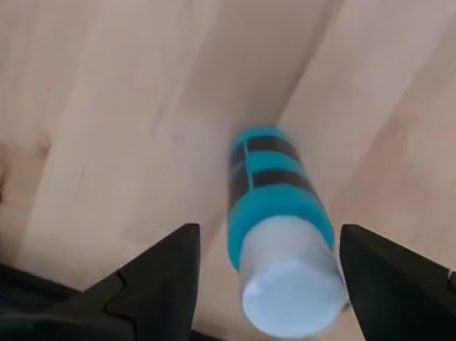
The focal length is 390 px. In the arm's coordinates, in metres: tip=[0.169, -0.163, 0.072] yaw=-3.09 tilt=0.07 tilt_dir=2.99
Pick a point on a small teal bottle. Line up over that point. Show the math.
Small teal bottle: pixel (269, 192)
Going straight down, the gripper lands at: (273, 244)
Error right in the picture ≈ 0.002 m
Error up in the picture ≈ 0.006 m
Picture right, in the arm's axes = (cos(yaw), sin(yaw)) = (cos(-3.09), sin(-3.09)) = (-0.999, -0.052)
Picture up, in the arm's axes = (-sin(yaw), cos(yaw)) = (0.052, -0.999)
Move = error right × picture right + error up × picture up = 0.002 × (-0.999, -0.052) + 0.006 × (0.052, -0.999) = (-0.002, -0.006) m
Target = tip + move = (0.169, -0.163) + (-0.002, -0.006) = (0.167, -0.169) m
Distance to move = √((-0.002)² + (-0.006)²) = 0.006 m
Already lined up (within 0.02 m)? 0.006 < 0.02, so yes
